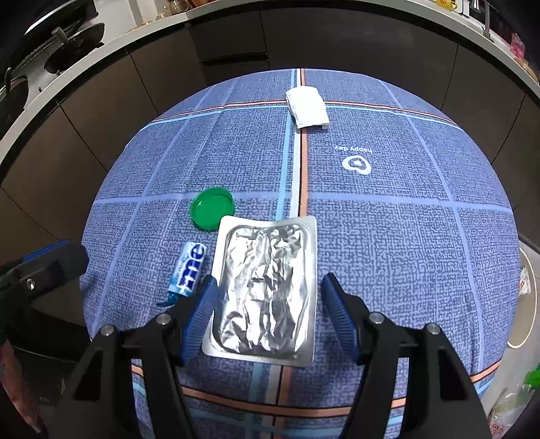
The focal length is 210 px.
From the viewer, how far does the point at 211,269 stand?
0.14 meters

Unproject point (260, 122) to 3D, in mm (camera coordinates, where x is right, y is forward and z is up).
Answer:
(-13, 229, 124)

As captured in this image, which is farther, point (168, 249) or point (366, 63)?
point (366, 63)

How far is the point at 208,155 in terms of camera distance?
0.681ft

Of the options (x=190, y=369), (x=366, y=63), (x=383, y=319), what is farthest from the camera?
(x=366, y=63)

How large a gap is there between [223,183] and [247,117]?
115mm

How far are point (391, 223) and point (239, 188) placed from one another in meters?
0.13

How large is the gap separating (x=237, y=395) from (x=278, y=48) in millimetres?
896

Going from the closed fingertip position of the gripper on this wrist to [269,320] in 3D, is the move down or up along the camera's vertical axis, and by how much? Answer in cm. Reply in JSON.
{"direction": "down", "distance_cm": 1.9}

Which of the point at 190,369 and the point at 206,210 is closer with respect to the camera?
the point at 190,369

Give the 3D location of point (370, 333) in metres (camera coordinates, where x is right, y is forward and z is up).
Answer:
(0.040, 0.068, -0.044)

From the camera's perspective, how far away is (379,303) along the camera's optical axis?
0.378 feet

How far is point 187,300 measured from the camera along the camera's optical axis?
90mm

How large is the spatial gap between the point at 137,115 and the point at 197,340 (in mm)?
828

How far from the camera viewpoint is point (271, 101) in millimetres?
257

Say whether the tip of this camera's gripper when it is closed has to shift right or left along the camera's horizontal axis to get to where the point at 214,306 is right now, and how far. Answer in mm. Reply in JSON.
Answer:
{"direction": "left", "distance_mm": 34}

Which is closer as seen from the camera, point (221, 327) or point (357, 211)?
point (221, 327)

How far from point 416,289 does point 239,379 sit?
131 millimetres

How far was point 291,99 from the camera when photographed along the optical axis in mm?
240

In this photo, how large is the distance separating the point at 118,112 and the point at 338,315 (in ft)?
2.72

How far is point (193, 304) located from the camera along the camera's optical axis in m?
0.09

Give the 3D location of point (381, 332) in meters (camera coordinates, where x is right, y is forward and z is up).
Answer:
(0.043, 0.065, -0.042)

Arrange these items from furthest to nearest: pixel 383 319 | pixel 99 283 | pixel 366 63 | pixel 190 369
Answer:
pixel 366 63
pixel 99 283
pixel 190 369
pixel 383 319

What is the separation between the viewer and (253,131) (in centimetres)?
22.0

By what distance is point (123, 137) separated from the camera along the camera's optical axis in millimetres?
567

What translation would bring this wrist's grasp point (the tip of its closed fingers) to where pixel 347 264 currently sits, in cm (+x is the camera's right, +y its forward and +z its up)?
(5.0, 0.3, 1.0)

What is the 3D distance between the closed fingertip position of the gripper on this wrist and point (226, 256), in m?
0.03
